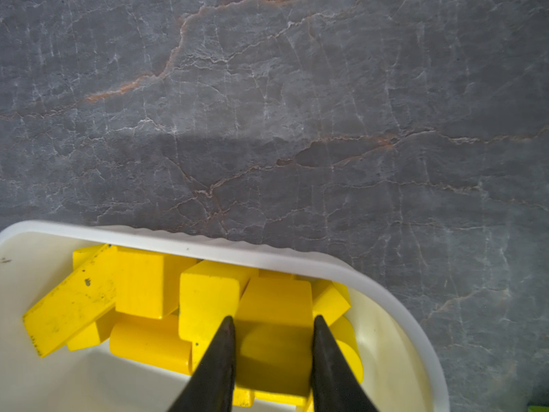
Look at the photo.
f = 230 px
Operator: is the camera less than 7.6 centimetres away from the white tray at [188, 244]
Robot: no
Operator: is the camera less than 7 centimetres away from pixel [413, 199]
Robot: no
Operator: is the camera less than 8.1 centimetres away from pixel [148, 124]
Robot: no
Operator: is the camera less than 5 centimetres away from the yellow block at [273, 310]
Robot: no
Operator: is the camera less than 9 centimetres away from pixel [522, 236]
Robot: no
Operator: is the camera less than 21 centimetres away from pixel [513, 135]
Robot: yes
